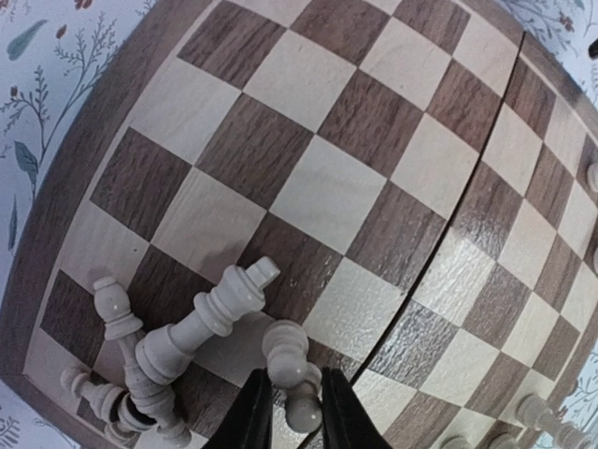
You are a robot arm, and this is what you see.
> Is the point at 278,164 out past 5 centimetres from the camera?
Yes
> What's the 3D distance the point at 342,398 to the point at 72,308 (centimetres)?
Looks like 10.4 centimetres.
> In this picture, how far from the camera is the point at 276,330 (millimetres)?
Around 99 millimetres.
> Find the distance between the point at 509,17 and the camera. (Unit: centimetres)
11.1 centimetres from the camera.
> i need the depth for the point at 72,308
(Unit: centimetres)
It's roughly 10.0 centimetres from the lens.
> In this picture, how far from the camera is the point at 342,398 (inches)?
2.9 inches.
